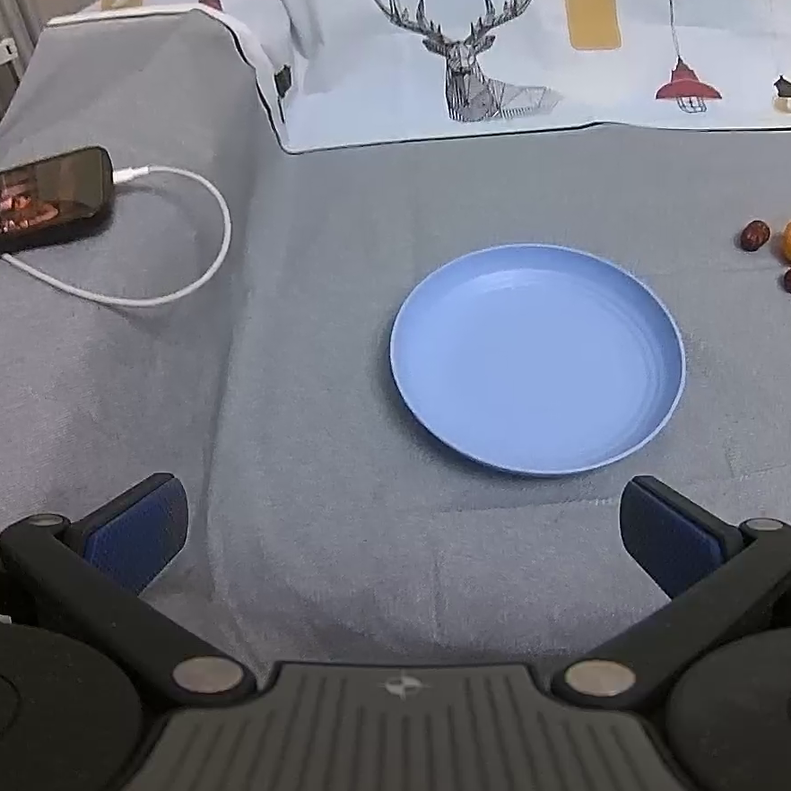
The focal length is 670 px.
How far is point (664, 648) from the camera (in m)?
0.064
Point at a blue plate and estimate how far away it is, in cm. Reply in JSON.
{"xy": [544, 362], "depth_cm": 45.5}
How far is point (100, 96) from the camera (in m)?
0.440
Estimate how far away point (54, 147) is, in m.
0.395
